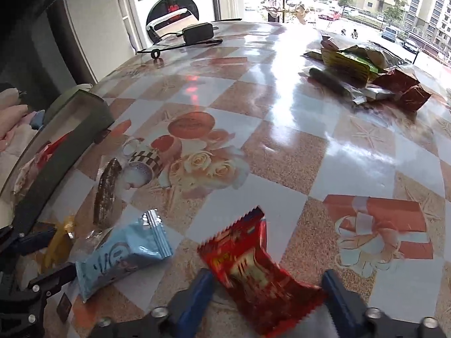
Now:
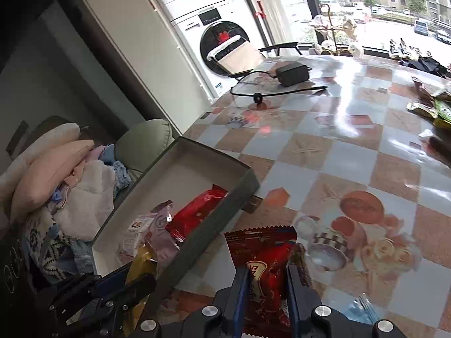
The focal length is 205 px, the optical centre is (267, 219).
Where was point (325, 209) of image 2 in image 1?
[153, 130]
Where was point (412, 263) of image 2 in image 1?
[233, 179]
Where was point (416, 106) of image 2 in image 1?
[310, 50]
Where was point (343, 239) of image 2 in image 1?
[157, 155]
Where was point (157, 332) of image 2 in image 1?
on the gripper
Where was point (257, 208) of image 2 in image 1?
[104, 139]
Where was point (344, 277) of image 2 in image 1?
[143, 193]
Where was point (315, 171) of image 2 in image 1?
[162, 101]
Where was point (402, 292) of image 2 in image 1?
[209, 214]
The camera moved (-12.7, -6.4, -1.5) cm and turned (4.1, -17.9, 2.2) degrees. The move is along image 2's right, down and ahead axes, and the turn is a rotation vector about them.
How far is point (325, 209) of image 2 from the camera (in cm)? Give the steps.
In image 1: (153, 130)
Lens distortion: too large to triangulate
Depth by eye ~ 22.6 cm
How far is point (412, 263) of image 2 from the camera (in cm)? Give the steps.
In image 1: (233, 179)
Lens distortion: too large to triangulate
Depth by eye ~ 16.7 cm
